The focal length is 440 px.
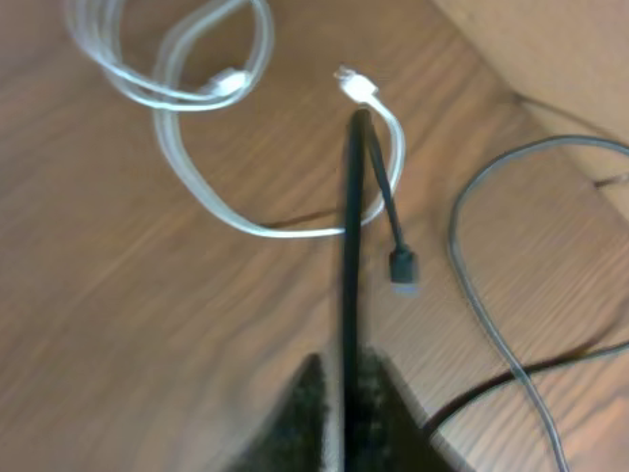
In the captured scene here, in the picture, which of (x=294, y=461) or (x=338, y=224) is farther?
(x=338, y=224)

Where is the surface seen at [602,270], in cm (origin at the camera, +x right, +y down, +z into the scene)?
(20.4, 2.4, 30.1)

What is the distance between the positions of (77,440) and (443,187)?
269 mm

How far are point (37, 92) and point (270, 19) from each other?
14.9cm

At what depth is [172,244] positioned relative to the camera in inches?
10.55

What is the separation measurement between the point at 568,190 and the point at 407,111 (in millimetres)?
129

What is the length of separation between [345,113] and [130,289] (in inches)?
6.77

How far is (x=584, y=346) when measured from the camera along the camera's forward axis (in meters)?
0.294

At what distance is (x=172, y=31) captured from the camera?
0.280 meters

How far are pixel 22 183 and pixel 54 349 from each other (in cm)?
9.8

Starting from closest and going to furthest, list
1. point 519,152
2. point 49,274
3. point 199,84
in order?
point 49,274
point 199,84
point 519,152

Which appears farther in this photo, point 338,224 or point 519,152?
point 519,152

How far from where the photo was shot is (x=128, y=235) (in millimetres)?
265

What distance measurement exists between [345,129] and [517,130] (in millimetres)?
123

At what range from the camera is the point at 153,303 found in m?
0.264

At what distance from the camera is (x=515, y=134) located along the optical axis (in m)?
0.302

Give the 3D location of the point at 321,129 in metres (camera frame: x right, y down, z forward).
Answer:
(0.005, -0.069, 0.285)

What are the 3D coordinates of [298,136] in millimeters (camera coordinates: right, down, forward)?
(-10, -64, 283)

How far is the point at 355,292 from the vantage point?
0.278 metres

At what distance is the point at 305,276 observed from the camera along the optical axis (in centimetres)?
27.6

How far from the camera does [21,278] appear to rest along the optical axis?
256 millimetres

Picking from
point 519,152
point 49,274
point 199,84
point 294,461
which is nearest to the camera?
point 294,461

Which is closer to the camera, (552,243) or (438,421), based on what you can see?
(438,421)
